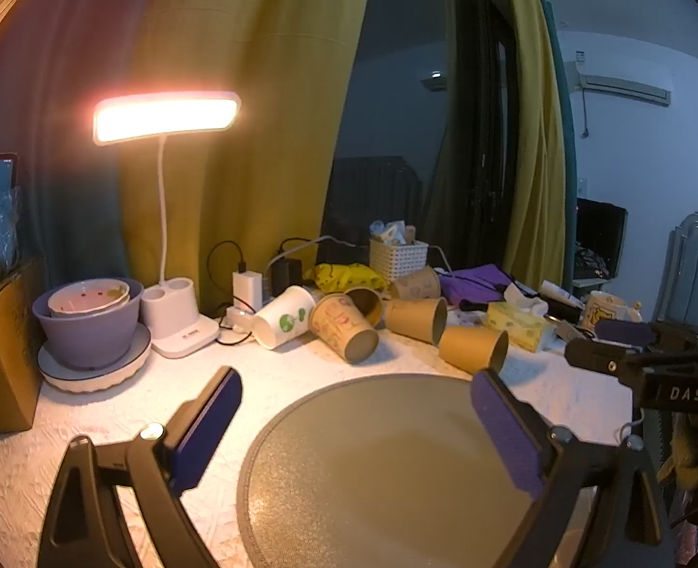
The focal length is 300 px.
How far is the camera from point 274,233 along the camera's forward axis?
0.48m

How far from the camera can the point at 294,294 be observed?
0.42 m

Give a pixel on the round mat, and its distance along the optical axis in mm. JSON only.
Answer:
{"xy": [380, 486], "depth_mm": 198}

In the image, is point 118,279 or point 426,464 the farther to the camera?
point 118,279

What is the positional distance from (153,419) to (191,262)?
243 millimetres

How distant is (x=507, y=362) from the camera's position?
0.39m

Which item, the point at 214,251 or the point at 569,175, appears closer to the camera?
the point at 214,251

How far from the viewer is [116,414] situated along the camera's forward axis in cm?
21.6

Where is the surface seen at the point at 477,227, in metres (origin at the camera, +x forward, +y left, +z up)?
(1.103, -0.515, 0.229)

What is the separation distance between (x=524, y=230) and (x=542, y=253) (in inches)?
4.72

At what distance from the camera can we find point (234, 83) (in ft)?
1.13

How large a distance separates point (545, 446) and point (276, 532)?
0.19 m

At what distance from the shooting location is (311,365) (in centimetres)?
37.1

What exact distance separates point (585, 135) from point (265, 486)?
2.36m

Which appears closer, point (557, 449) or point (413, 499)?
point (557, 449)

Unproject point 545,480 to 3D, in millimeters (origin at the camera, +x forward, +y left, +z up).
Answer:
(54, -53, -53)

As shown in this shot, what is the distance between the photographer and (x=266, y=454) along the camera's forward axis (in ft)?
0.72

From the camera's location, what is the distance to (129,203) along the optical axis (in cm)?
32.6
